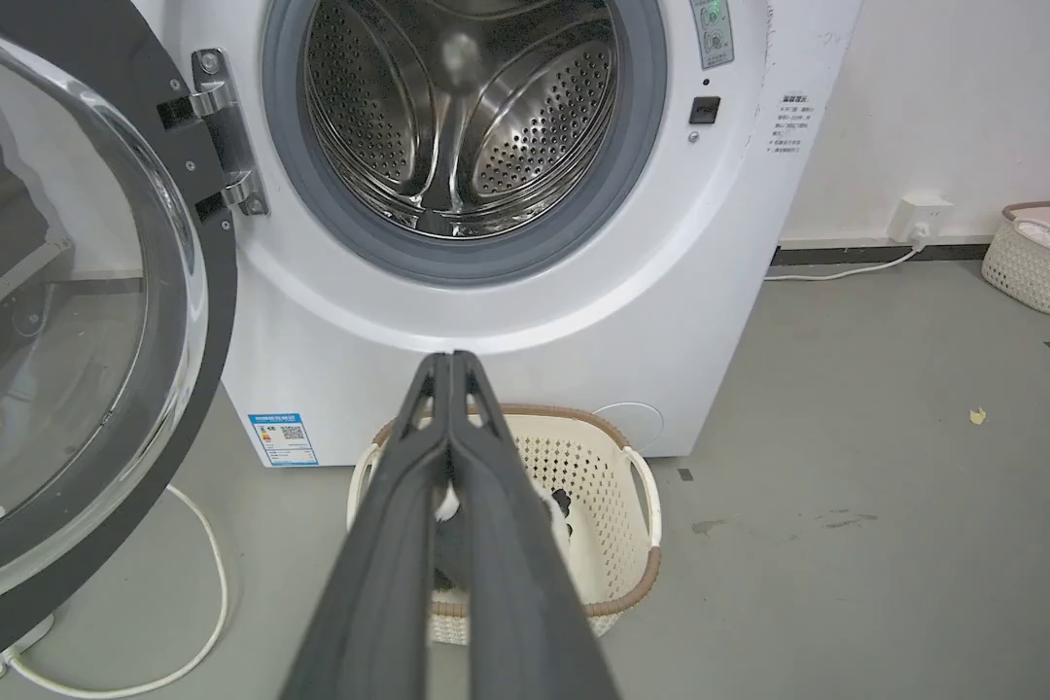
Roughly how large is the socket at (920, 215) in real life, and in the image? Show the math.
Actual size ≈ 11.8 cm
Edge pixels: (906, 243), (933, 192)
Size in the image = √((933 − 906)² + (243 − 192)²) = 58 px
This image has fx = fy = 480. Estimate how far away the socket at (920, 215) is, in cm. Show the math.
Depth = focal length × actual size ÷ size in the image = 480 × 11.8 ÷ 58 = 97.7 cm
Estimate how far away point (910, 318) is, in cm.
90.9
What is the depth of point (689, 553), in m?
0.583
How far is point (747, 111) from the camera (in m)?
0.389
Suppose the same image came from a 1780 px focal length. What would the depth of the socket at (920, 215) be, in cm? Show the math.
Depth = focal length × actual size ÷ size in the image = 1780 × 11.8 ÷ 58 = 362.1 cm
